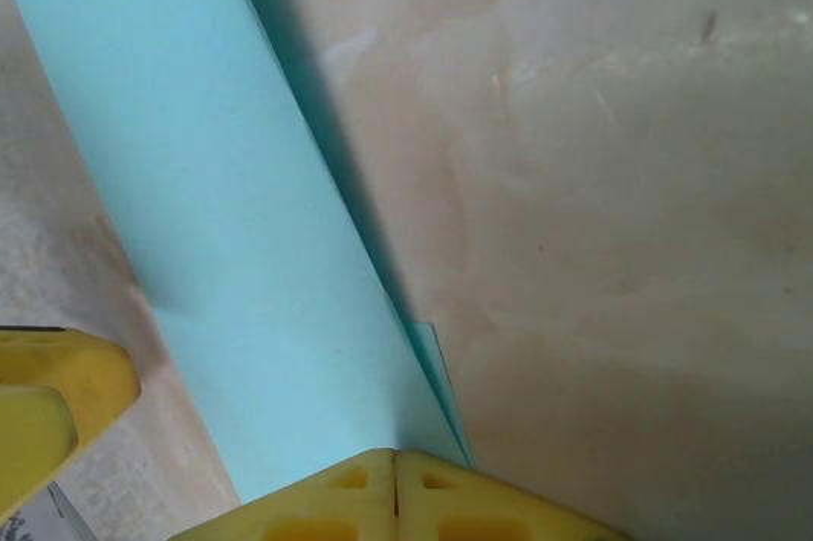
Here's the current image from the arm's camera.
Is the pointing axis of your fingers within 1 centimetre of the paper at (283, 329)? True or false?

False.

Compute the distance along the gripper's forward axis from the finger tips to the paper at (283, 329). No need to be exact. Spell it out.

Two centimetres.

